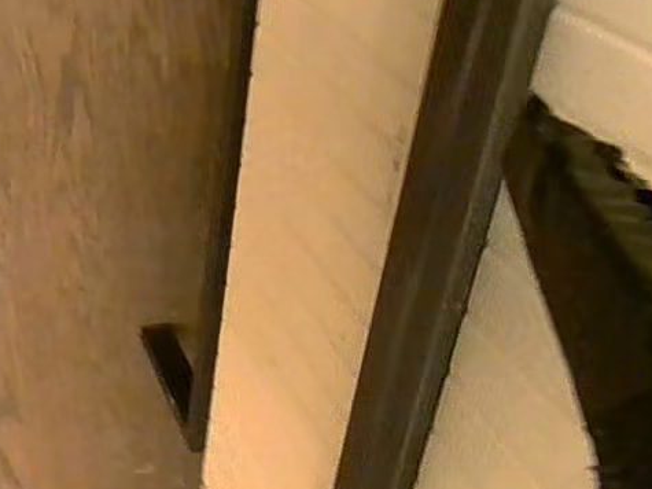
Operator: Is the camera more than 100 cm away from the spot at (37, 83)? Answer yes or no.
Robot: No
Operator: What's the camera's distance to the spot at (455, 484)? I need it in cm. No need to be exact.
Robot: ~26 cm
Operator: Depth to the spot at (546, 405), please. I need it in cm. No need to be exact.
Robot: ~22 cm
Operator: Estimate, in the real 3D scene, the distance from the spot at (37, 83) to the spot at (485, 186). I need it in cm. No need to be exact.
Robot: ~30 cm
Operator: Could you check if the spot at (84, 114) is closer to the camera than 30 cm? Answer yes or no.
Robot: No
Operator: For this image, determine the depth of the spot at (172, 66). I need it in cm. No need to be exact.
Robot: ~47 cm
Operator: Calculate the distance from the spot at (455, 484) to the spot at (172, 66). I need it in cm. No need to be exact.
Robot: ~29 cm
